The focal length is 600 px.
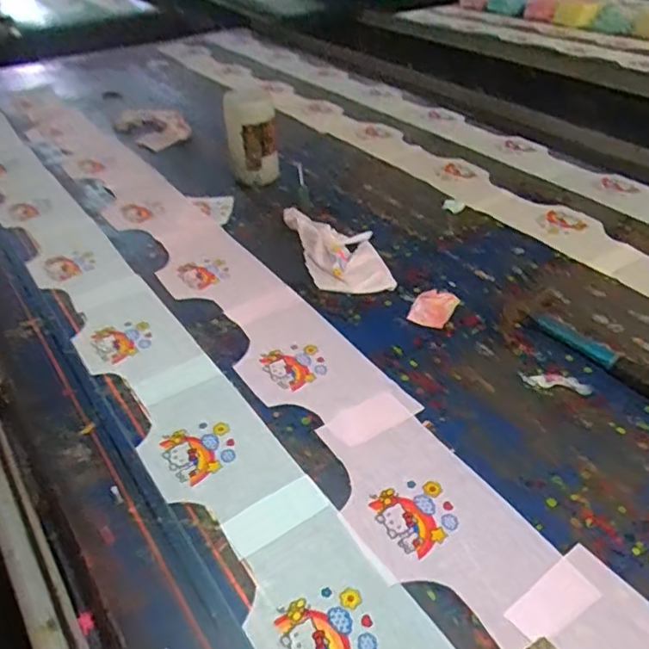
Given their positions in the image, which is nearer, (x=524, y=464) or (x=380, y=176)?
(x=524, y=464)

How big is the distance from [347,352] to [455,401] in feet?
0.504

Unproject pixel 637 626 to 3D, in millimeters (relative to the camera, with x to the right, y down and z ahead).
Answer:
(268, 259, 515)

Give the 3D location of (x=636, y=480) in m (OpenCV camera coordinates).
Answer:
(0.326, 0.163, 0.628)

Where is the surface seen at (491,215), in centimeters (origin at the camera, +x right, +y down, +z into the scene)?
(28.9, -18.9, 104.4)

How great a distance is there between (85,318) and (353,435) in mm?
435

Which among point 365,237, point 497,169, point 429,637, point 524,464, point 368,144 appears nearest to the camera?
point 429,637

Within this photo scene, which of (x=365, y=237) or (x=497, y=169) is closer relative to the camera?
(x=365, y=237)

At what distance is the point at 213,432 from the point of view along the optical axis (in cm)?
69.1

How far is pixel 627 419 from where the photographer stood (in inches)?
27.14

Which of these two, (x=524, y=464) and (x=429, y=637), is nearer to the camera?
(x=429, y=637)

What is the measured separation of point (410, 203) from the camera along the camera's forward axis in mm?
1081

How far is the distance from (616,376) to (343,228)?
19.15 inches

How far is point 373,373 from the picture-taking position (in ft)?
2.447

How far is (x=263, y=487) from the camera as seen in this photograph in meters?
0.632

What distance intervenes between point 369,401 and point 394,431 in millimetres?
52

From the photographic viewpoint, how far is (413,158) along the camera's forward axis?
1.234 m

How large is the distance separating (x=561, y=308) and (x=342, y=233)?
0.366 metres

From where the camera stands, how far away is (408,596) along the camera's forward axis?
54.1 cm

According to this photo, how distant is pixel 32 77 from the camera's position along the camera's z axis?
56.96 inches

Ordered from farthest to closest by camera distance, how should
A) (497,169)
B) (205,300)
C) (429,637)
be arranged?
(497,169)
(205,300)
(429,637)

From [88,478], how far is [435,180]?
0.835m

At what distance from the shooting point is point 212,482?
0.639 meters
